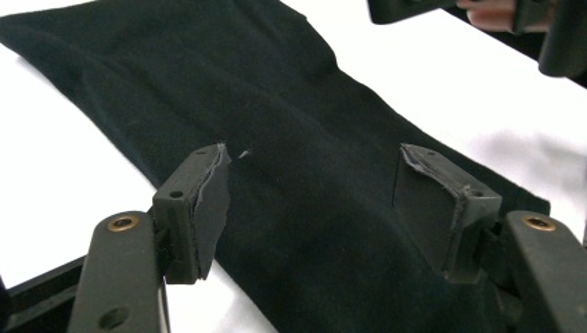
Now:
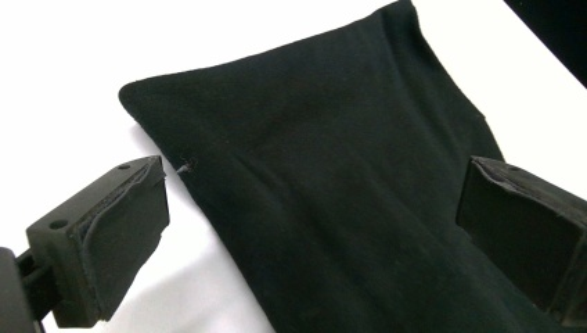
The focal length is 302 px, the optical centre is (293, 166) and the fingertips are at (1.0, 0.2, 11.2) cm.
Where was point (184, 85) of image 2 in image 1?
[39, 16]
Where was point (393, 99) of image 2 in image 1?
[226, 17]
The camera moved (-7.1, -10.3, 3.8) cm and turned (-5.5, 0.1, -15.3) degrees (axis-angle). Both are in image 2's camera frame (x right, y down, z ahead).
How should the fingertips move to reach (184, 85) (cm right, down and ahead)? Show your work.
Match in image 1: (39, 16)
Lens distortion: small
Corrected for the turn = (39, 16) rotated by (5.5, -0.1, 15.3) degrees = (77, -90)
Parallax in y = -90 − 85 = -175 px
Pixels from centre = -90 − 166 = -256 px
Depth = (focal length × move down − pixels from centre × move ahead) / parallax = (302 × (-10.3) − (-256) × 3.8) / (-175) = (-3110.6 − (-972.8)) / (-175) = -2137.8 / (-175) = 12.2 cm
Right of the camera = (x − centre x) × depth / focal length = (184 − 293) × 12.2 / 302 = -4.4 cm
Down from the camera = (y − centre y) × depth / focal length = (85 − 166) × 12.2 / 302 = -3.3 cm
Offset = (right, down, depth) − fingertips = (-4.4, -3.3, 12.2) − (1.0, 0.2, 11.2) = (-5.4, -3.5, 1.0) cm
Would the fingertips close on that exact spot? no
